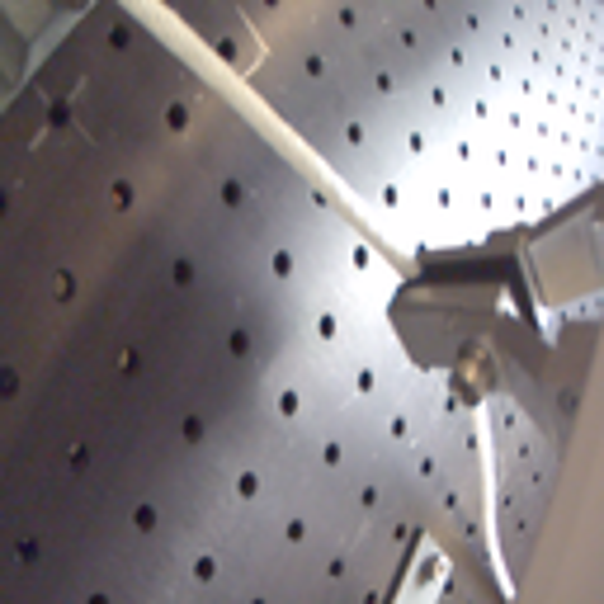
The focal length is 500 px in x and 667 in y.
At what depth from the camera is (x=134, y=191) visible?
0.130 metres

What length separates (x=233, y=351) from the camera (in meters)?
0.163

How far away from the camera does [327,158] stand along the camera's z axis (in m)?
0.170

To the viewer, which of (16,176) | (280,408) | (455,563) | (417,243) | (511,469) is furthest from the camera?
(511,469)

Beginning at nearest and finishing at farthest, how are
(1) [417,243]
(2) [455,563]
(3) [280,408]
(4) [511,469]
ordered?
(3) [280,408]
(1) [417,243]
(2) [455,563]
(4) [511,469]

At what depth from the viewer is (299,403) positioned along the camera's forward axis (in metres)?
0.165

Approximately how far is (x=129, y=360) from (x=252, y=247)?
0.046 m

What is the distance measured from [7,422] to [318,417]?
101 millimetres

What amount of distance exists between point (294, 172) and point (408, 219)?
5.6 centimetres

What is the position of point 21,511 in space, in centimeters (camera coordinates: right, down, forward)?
(-7.5, 4.1, 11.2)

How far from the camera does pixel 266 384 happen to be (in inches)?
6.18

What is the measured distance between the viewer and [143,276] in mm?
132

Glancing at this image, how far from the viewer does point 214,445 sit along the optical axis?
0.481 feet

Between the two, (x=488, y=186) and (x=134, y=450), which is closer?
(x=134, y=450)

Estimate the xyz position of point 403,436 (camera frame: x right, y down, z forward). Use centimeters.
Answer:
(3.9, 4.0, 19.6)

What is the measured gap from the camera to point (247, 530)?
15.4 centimetres

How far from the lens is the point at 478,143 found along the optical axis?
0.740 feet

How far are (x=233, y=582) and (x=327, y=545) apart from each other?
3.9 centimetres

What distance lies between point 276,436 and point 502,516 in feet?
0.510

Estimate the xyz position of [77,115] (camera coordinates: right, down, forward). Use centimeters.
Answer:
(-6.1, -3.8, 11.9)

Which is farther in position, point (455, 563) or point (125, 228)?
point (455, 563)

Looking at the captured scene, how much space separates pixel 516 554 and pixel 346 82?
22.0 cm
